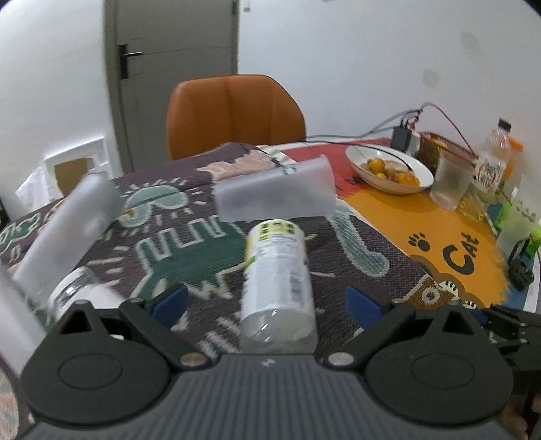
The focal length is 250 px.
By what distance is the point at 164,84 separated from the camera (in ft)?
4.301

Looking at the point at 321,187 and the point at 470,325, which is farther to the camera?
the point at 321,187

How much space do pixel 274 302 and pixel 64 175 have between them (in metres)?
1.696

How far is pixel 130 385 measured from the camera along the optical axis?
44 millimetres

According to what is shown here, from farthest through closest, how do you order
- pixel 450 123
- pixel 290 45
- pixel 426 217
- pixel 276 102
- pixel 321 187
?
pixel 290 45 → pixel 276 102 → pixel 450 123 → pixel 426 217 → pixel 321 187

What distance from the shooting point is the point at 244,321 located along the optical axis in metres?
0.180

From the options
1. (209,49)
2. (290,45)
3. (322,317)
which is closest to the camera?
(322,317)

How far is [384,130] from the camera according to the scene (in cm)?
79.9

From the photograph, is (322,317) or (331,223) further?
(331,223)

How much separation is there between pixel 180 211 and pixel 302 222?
0.178 meters

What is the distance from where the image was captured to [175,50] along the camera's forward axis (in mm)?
1215

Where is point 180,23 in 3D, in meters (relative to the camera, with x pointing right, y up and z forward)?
(-0.539, 1.255, 1.110)

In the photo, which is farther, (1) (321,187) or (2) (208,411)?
(1) (321,187)

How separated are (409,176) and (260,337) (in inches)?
16.81

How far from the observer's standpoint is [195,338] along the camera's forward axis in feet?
0.687

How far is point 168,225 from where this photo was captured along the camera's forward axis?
0.330 meters

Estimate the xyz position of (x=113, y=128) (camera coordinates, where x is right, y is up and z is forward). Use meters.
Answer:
(-0.971, 0.614, 1.281)

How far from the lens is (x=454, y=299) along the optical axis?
0.722 ft

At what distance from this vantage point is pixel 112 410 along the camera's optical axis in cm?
3.5

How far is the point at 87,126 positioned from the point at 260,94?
117.6 centimetres

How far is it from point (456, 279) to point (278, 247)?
27.5cm

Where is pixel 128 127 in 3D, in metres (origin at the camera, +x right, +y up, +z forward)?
(-0.882, 0.627, 1.336)

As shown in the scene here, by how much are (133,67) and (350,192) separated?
1483mm
